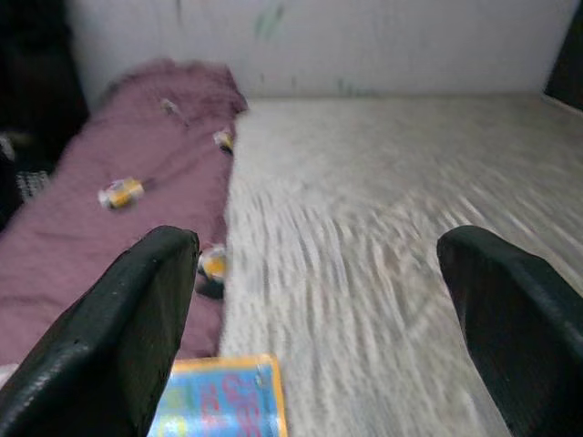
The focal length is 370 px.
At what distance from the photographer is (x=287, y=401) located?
1.498ft

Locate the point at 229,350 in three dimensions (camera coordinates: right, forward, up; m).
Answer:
(-0.087, 0.516, -0.189)

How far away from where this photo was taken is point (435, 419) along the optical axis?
0.439 meters

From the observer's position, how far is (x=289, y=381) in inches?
18.84

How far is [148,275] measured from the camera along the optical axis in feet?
0.231

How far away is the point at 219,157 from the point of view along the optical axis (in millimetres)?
961

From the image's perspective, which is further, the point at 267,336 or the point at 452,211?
the point at 452,211

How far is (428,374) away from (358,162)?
24.24 inches

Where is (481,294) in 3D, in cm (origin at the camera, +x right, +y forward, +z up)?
(4.3, 8.4, -1.8)

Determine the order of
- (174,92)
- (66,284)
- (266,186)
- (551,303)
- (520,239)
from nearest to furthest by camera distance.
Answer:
(551,303) → (66,284) → (520,239) → (266,186) → (174,92)

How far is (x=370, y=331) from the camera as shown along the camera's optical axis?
542 millimetres

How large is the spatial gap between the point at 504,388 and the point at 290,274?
0.569m

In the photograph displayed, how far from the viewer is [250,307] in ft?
1.903

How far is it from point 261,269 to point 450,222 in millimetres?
408

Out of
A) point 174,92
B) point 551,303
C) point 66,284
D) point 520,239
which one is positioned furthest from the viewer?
point 174,92

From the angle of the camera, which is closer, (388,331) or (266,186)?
(388,331)

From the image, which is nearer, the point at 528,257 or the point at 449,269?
the point at 528,257

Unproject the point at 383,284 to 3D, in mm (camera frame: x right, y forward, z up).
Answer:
(153, 623, -116)

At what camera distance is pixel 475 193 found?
865 mm

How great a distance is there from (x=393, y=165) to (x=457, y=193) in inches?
7.28

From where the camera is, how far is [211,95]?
4.019 ft

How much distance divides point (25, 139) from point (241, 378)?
3.413 feet

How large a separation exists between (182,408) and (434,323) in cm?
36.7
